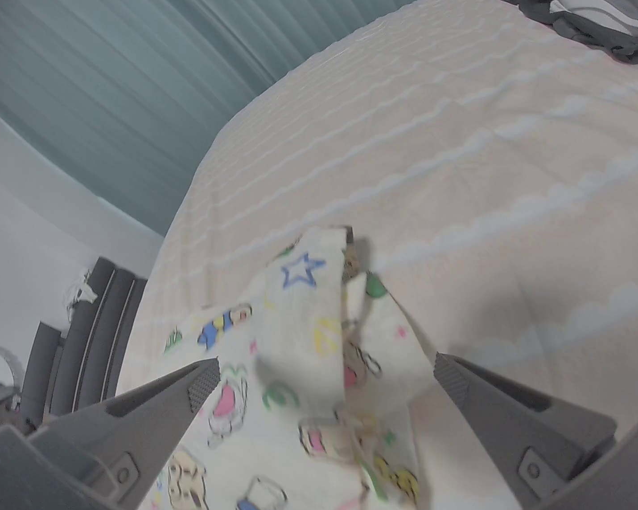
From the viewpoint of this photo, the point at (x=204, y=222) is 43.2 cm away.
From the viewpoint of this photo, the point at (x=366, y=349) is 12.7 cm away.
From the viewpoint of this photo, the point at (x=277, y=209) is 28.5 cm away.
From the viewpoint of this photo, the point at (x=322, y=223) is 22.2 cm away.
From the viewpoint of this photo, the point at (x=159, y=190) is 156.1 cm away.
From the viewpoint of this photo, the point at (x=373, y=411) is 11.1 cm away.
